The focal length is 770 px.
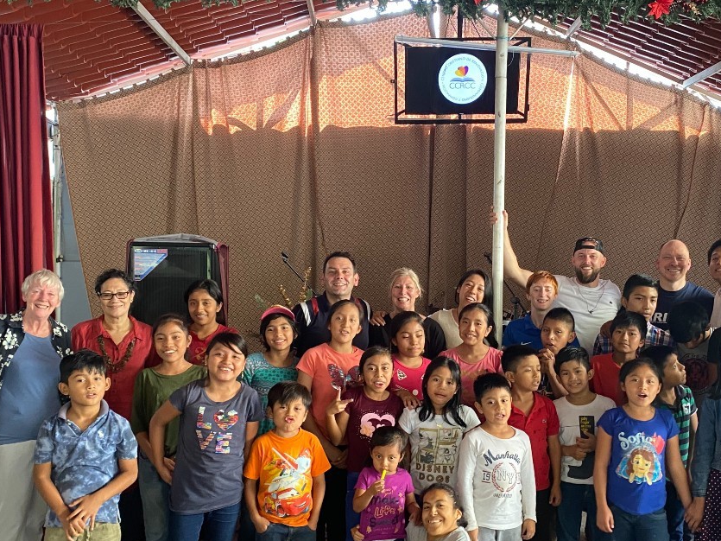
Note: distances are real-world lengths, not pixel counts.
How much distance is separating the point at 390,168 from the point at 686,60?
2.70 meters

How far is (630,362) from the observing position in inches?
114

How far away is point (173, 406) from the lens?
2.92m

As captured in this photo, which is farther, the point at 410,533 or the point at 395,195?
the point at 395,195

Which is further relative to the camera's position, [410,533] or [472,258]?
[472,258]

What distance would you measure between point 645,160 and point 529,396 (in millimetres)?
4284

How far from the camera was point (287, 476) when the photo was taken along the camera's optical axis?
2859mm

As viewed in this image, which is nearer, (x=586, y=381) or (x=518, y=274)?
(x=586, y=381)

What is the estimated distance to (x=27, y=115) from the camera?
13.5ft

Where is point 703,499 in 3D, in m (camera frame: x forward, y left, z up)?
(2.79, -1.31, -0.87)

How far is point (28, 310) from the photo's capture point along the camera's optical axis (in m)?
3.35

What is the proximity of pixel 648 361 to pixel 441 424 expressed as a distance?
33.0 inches

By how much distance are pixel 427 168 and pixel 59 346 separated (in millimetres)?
4116

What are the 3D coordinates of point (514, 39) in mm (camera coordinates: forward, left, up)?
(5134, -1027, 1533)

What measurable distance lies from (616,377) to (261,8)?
15.9ft

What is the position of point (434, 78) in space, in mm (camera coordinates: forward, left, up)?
(5055, -490, 1247)

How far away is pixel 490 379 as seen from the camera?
9.55 feet

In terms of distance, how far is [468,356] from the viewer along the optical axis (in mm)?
3273

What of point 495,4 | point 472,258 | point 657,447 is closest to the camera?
point 657,447

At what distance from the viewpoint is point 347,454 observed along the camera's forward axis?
3100mm

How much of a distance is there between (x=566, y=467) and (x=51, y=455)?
1988 mm

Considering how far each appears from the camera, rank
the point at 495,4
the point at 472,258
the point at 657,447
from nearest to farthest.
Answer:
the point at 657,447 → the point at 495,4 → the point at 472,258

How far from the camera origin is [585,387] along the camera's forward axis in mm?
3153
